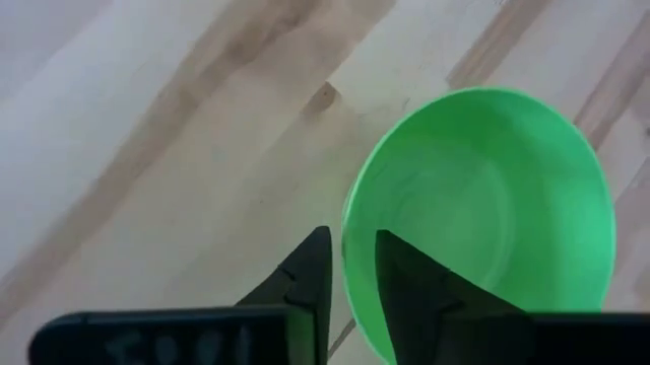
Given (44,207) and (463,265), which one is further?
(463,265)

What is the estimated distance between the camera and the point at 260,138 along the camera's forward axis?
0.488 ft

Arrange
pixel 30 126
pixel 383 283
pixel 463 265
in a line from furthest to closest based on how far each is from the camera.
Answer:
pixel 463 265
pixel 30 126
pixel 383 283

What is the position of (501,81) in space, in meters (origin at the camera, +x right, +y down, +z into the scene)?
(0.094, -0.056, 0.177)

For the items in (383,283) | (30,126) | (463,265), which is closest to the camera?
(383,283)

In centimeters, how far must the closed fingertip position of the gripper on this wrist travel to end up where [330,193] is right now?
5.0

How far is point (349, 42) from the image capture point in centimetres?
15.7

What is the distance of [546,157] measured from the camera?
0.476 ft

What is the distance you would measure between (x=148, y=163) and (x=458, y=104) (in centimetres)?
13.2

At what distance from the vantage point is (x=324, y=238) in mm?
96

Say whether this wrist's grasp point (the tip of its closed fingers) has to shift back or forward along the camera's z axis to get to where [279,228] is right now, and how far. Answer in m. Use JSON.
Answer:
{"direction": "forward", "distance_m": 0.042}

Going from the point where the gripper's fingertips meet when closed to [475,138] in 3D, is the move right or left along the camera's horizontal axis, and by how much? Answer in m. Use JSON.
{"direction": "right", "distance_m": 0.059}

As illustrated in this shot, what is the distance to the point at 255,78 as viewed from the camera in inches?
5.81

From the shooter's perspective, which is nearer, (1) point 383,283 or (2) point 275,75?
(1) point 383,283

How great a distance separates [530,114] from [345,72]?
82mm

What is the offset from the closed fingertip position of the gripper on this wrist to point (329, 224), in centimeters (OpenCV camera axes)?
(-0.9, -0.1, 4.7)

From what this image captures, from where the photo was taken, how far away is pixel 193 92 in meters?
0.14

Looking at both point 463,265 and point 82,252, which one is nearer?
point 82,252

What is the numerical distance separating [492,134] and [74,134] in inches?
7.02

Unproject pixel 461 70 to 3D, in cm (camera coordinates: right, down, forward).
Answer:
(7.0, -6.0, 17.1)

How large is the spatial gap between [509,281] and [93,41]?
8.54 inches

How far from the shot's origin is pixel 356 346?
0.527 feet

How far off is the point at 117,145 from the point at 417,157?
132 mm

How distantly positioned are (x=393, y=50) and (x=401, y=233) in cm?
9.1

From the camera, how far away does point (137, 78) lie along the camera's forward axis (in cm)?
13.7

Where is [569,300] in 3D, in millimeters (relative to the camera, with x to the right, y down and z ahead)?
(105, 50, 141)

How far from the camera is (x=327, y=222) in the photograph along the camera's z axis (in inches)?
6.15
